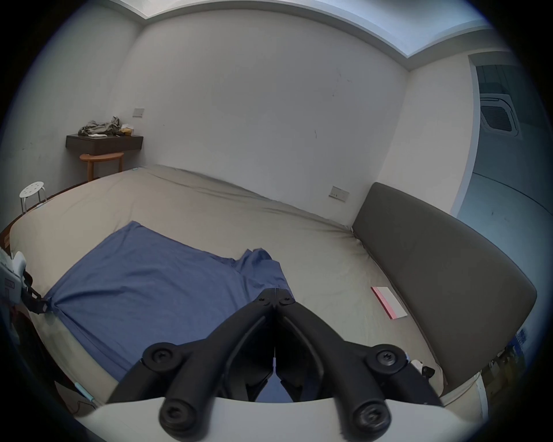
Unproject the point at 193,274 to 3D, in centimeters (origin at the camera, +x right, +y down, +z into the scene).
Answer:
(-25.7, 16.3, 44.7)

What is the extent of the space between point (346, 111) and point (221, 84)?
108.0 cm

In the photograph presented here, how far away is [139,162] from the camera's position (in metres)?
1.261

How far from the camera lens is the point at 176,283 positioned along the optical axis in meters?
0.389

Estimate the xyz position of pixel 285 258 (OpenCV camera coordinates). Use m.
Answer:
(0.038, 0.163, 0.697)

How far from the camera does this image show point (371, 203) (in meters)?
1.219

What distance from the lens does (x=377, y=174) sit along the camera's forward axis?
50.69 inches

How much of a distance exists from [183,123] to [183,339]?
1.569 meters

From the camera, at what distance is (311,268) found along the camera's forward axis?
0.689 meters

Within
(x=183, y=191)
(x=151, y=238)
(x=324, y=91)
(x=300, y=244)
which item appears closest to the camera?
(x=151, y=238)

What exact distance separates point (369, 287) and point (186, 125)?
1793 mm

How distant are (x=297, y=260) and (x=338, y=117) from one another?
118.7 cm

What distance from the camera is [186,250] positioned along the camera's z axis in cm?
52.0

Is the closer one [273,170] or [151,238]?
[151,238]

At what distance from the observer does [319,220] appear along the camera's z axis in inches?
52.18

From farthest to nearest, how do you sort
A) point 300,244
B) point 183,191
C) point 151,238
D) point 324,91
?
1. point 324,91
2. point 183,191
3. point 300,244
4. point 151,238

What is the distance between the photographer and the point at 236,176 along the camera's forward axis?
52.63 inches

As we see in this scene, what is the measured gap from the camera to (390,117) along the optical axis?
1062 mm

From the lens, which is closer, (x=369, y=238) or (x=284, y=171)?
(x=369, y=238)

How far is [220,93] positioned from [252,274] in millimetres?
1411

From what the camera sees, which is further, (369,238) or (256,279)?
(369,238)

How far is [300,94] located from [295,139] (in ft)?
1.302

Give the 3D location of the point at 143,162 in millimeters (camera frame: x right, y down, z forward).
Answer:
(-1392, -617, 1265)
